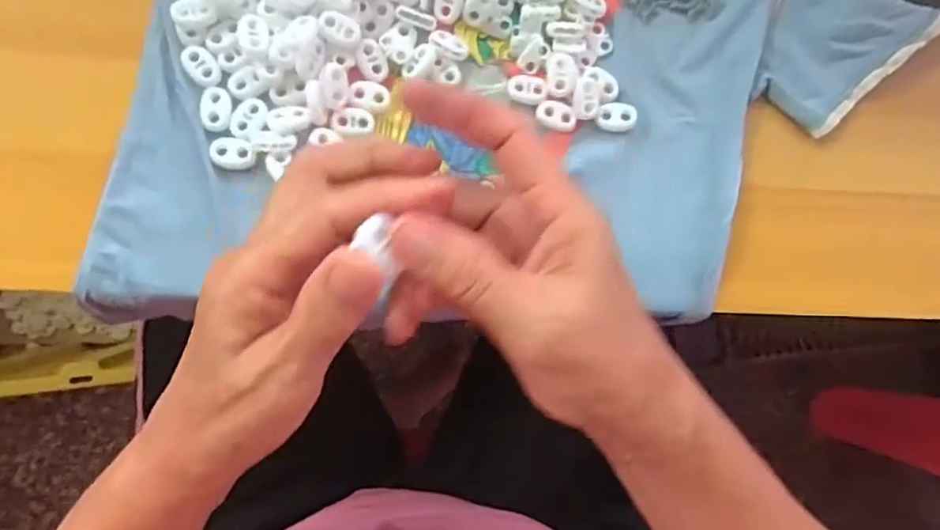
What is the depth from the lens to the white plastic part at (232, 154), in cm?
31.3
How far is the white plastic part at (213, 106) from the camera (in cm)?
31.5
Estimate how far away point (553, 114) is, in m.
0.336
